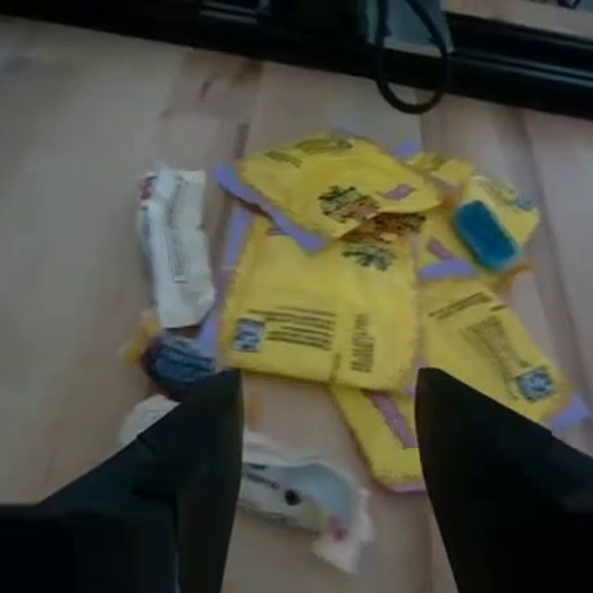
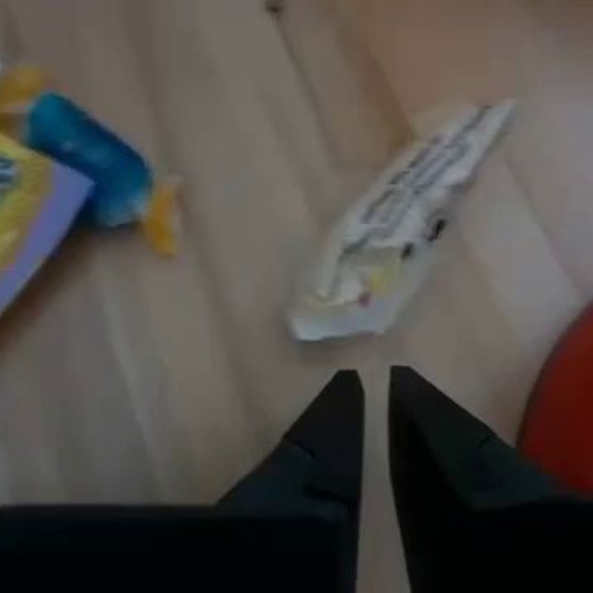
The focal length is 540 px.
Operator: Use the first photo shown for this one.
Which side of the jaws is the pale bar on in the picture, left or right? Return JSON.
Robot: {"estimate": "left"}
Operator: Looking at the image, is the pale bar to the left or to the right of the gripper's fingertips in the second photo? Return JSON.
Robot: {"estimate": "right"}
